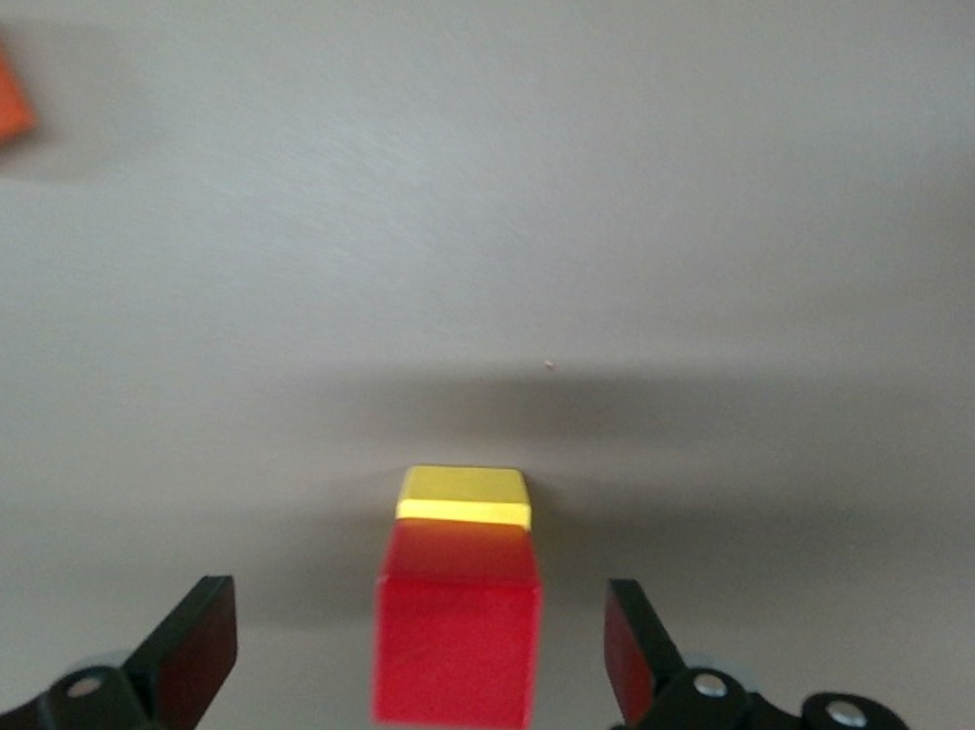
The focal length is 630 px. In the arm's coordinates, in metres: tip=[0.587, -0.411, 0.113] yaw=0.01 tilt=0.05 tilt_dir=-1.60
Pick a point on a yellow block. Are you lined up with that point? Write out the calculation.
Yellow block: at (465, 499)
Spot straight below the gripper: (439, 458)
Offset right in the image ≈ 0.011 m
Offset up in the image ≈ -0.006 m
Image right, in the arm's axes = (cos(yaw), sin(yaw)) = (cos(0.01), sin(0.01)) = (1.000, 0.010)
Image up, in the arm's axes = (-sin(yaw), cos(yaw)) = (-0.010, 1.000)
Move = offset right × image right + offset up × image up = 0.011 × (1.000, 0.010) + (-0.006) × (-0.010, 1.000) = (0.011, -0.006) m
Goal = tip + move = (0.587, -0.411) + (0.011, -0.006) = (0.598, -0.417) m
Distance to move = √(0.011² + (-0.006)²) = 0.013 m
Lined up (within 0.02 m)? 0.013 < 0.02, so yes
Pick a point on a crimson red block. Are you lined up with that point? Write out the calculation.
Crimson red block: at (457, 641)
Spot straight below the gripper: (439, 458)
Offset right in the image ≈ 0.008 m
Offset up in the image ≈ -0.031 m
Image right, in the arm's axes = (cos(yaw), sin(yaw)) = (cos(0.01), sin(0.01)) = (1.000, 0.010)
Image up, in the arm's axes = (-sin(yaw), cos(yaw)) = (-0.010, 1.000)
Move = offset right × image right + offset up × image up = 0.008 × (1.000, 0.010) + (-0.031) × (-0.010, 1.000) = (0.008, -0.031) m
Goal = tip + move = (0.587, -0.411) + (0.008, -0.031) = (0.595, -0.442) m
Distance to move = √(0.008² + (-0.031)²) = 0.032 m
Lined up (within 0.02 m)? 0.032 ≥ 0.02, so no
